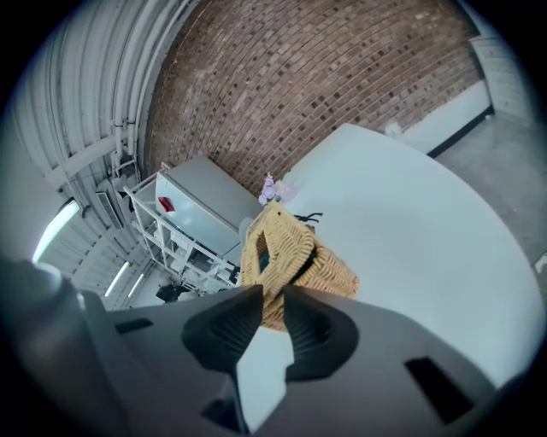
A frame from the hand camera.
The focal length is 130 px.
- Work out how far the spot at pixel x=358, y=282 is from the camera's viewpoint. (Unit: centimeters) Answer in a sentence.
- The camera is separated from the spot at pixel x=358, y=282 by 13.8 cm.
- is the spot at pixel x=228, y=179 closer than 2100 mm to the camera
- yes
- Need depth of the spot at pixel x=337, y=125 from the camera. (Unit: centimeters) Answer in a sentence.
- From the lens, the spot at pixel x=337, y=125 is about 82.8 cm away.
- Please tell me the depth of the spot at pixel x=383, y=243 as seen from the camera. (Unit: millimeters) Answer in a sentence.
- Seen from the camera, the spot at pixel x=383, y=243 lies at a depth of 153 mm.
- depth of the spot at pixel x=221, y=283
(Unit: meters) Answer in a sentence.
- The spot at pixel x=221, y=283 appears at a camera distance of 2.047 m.
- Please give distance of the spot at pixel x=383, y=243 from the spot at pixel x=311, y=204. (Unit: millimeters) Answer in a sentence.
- As the crow flies, the spot at pixel x=383, y=243 to the spot at pixel x=311, y=204 is 257 mm.
